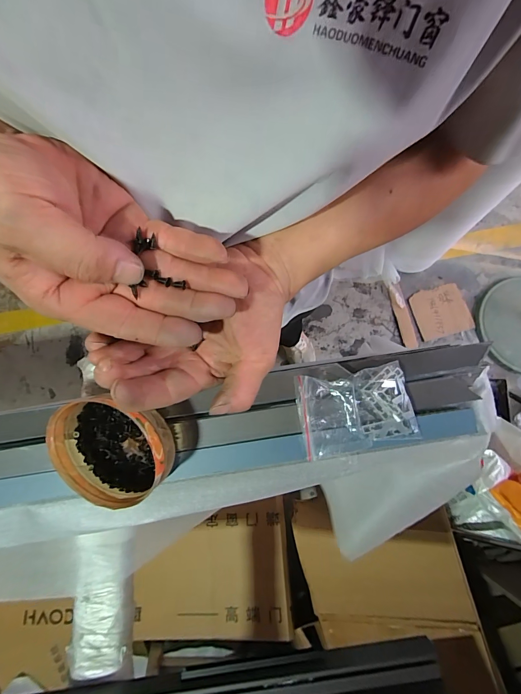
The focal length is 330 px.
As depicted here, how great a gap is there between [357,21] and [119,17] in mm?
109

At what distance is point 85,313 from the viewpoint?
0.19 meters

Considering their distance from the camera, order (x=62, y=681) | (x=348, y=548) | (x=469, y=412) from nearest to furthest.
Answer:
(x=469, y=412) < (x=348, y=548) < (x=62, y=681)

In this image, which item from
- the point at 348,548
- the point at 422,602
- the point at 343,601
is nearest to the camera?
the point at 348,548

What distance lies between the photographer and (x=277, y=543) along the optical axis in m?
1.03

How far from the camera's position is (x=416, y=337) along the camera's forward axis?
1.39m

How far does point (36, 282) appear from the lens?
17.9cm

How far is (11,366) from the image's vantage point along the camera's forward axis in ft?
4.62

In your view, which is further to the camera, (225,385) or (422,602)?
(422,602)

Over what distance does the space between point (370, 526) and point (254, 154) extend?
0.55 metres

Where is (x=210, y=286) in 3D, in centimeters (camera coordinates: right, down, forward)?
(-3.1, -3.8, 20.6)

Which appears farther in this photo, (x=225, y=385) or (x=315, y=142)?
(x=225, y=385)

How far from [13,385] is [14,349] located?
16.2 centimetres

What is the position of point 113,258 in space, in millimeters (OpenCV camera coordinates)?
(-80, -48, 179)

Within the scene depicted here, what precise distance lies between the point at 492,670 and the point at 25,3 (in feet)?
4.20

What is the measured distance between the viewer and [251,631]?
0.99 meters

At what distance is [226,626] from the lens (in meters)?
1.00

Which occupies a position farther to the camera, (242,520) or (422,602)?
(242,520)

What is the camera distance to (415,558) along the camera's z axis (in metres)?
0.85

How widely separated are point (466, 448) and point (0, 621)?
154.1cm

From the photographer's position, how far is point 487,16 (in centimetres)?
15.0

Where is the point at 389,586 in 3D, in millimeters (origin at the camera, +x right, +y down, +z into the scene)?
(344, 639, 875)

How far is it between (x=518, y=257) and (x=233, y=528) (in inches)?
64.49
